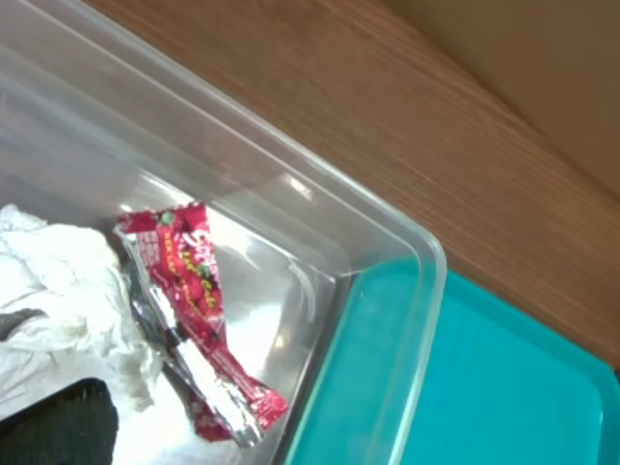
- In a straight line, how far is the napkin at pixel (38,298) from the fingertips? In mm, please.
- I estimate 237 mm.
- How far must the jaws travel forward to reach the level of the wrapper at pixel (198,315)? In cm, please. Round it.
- Something like 16 cm.
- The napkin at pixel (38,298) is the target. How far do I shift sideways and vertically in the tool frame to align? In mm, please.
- In the tool frame, pointing the fingers straight at the napkin at pixel (38,298) calls for a shift of 165 mm to the left and 81 mm down.
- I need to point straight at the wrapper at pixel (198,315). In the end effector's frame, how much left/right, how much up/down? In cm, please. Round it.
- It's 9 cm to the left and 10 cm down.
